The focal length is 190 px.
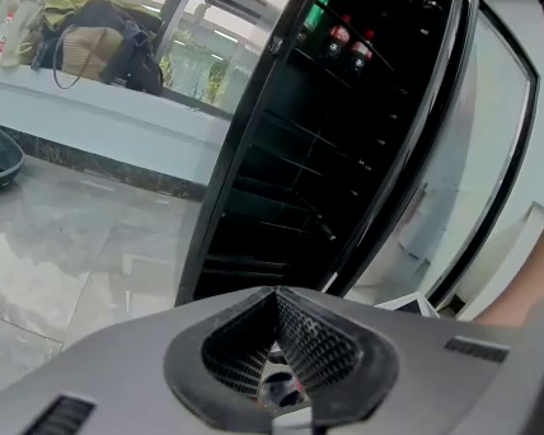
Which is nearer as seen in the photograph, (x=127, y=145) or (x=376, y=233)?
(x=376, y=233)

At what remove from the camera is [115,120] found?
1.876ft

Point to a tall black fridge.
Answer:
(298, 169)

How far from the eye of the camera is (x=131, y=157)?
668mm

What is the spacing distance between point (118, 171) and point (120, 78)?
15.53 inches

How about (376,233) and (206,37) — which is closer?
(376,233)

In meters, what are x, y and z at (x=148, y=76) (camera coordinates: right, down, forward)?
(-0.544, -0.597, 0.614)

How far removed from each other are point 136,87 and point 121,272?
78.3 cm

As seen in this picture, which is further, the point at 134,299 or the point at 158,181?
the point at 158,181

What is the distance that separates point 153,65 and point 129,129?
1.014ft

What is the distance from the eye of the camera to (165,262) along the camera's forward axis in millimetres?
510

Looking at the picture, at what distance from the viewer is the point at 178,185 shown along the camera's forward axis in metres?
0.796

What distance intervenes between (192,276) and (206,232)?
114 mm

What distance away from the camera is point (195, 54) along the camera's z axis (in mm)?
740

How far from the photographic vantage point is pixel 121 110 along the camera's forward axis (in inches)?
22.12

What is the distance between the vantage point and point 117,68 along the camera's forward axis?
49.4 cm

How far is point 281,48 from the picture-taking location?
193 mm

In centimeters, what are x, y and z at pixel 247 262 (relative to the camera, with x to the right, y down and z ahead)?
(-5.6, 10.4, 43.5)
